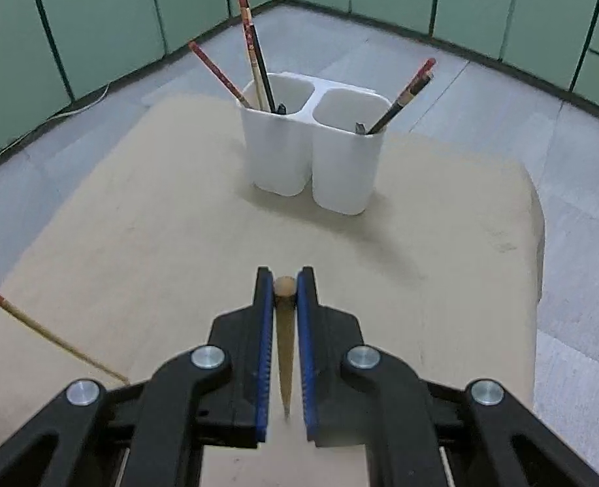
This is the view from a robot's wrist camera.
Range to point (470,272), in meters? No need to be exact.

Its depth is about 0.41 meters.

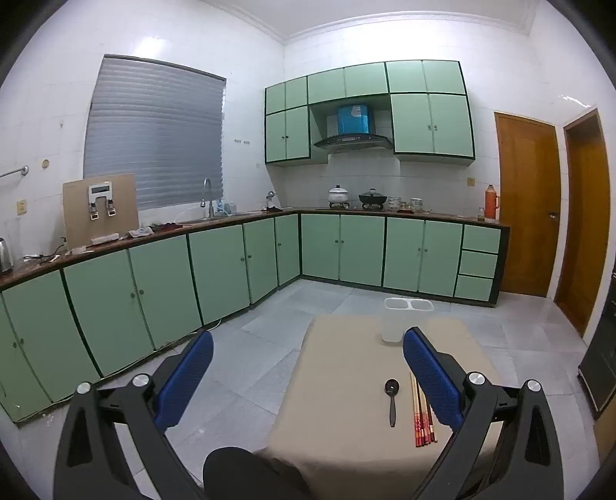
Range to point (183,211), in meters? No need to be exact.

Its depth is about 1.90 meters.

